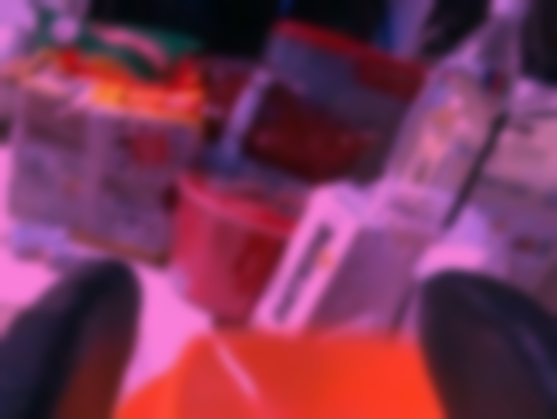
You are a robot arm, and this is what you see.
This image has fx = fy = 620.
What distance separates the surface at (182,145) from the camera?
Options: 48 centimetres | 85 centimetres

48 centimetres

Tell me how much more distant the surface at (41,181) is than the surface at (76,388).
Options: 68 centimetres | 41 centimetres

41 centimetres

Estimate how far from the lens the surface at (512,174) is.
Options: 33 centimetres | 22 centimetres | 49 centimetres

49 centimetres

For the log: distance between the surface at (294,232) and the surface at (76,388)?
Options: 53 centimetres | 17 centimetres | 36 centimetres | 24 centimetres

36 centimetres

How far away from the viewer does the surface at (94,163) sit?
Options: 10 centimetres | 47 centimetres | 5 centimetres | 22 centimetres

47 centimetres

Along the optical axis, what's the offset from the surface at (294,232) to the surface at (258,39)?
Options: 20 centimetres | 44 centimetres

20 centimetres

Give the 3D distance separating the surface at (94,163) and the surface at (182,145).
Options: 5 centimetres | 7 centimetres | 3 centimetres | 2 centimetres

7 centimetres

